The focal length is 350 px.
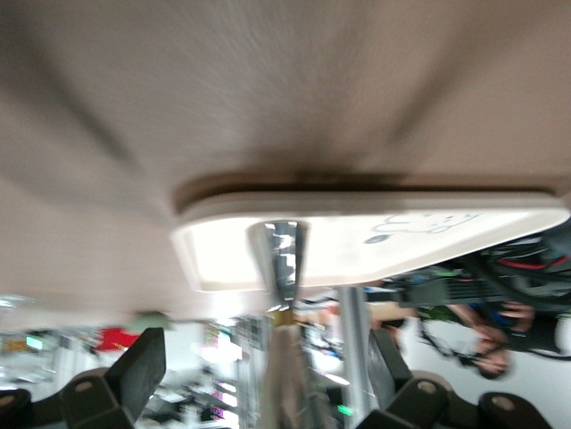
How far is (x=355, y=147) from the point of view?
0.403 ft

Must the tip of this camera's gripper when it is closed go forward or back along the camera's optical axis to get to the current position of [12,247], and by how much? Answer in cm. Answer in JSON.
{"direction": "forward", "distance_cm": 4.8}

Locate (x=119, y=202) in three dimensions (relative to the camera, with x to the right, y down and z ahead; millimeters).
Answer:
(-76, -7, 155)

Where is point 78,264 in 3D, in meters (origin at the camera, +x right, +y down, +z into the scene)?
(-0.168, 0.037, 0.275)

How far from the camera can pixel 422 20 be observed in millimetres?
71

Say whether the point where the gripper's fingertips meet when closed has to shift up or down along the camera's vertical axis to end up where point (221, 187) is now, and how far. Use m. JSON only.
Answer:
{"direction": "up", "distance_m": 0.075}

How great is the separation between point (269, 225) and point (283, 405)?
3.55 inches

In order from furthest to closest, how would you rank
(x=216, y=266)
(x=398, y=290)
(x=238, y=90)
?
(x=398, y=290) → (x=216, y=266) → (x=238, y=90)

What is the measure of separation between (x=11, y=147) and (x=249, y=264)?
0.23m

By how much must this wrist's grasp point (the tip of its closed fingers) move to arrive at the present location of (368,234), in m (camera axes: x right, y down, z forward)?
(0.068, -0.051, 0.084)

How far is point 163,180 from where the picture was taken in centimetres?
13.7

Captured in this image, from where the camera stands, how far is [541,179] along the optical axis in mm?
172

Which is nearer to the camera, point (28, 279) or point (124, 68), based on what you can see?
point (124, 68)

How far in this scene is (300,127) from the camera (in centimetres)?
10.7

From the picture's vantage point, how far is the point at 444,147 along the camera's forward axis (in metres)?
0.13

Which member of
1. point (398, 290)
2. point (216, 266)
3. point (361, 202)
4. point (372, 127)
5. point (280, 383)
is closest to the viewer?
point (372, 127)

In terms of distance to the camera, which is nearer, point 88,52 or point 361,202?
point 88,52

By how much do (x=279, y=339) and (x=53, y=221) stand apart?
132 mm

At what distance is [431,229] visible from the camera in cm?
25.0

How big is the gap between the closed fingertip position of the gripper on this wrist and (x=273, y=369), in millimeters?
27

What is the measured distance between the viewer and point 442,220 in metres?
0.23

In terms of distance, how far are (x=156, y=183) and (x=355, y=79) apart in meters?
0.09

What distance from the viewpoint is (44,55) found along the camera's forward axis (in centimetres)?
7.2

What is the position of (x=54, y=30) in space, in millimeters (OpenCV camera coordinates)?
(-45, -36, 67)

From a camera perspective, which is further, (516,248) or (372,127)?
(516,248)

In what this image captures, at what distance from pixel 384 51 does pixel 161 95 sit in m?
0.06

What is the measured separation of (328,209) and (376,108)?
0.06m
